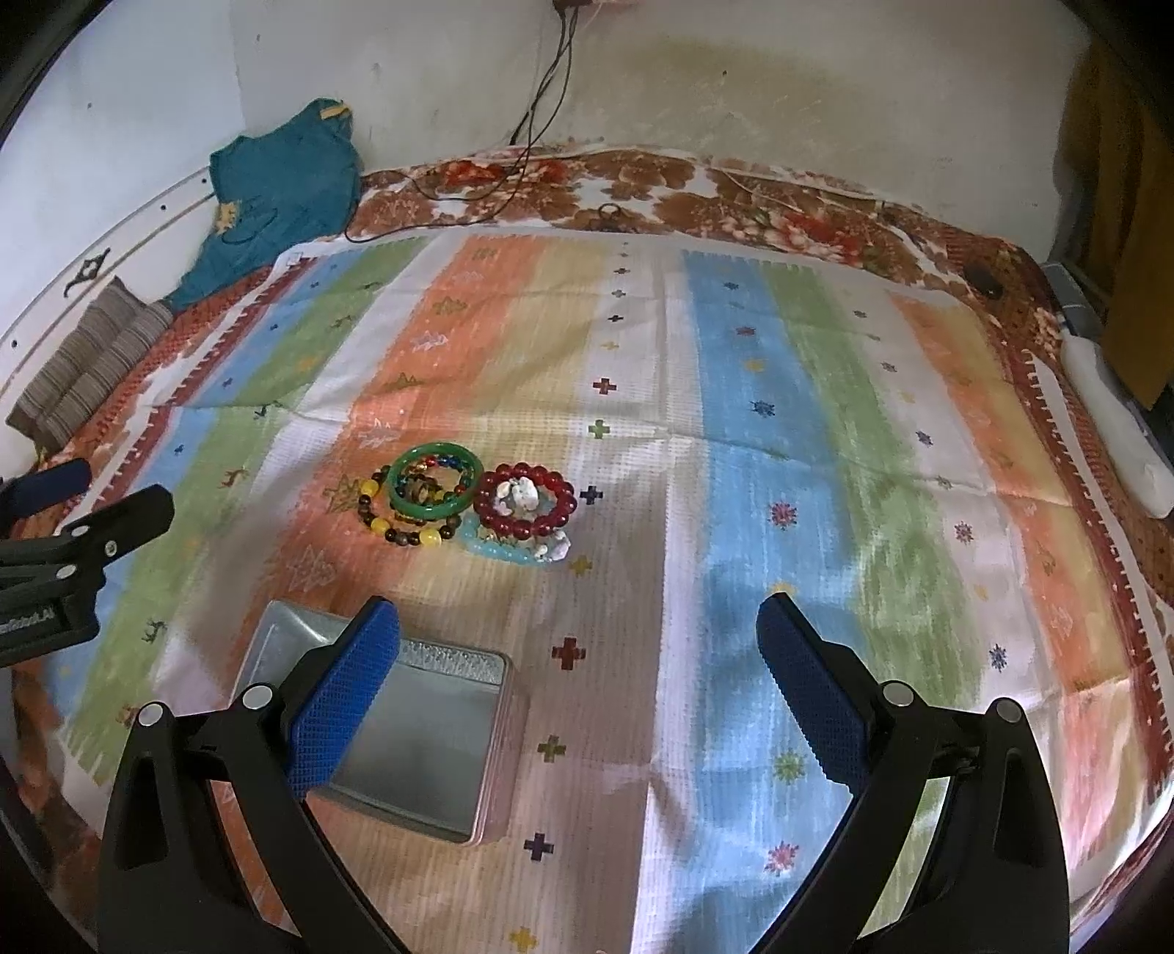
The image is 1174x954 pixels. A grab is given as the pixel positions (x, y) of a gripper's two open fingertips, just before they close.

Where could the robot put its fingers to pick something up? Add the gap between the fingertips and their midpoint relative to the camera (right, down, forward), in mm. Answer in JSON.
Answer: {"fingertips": [[461, 528], [592, 503]], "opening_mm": 90, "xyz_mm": [-39, 24, 298]}

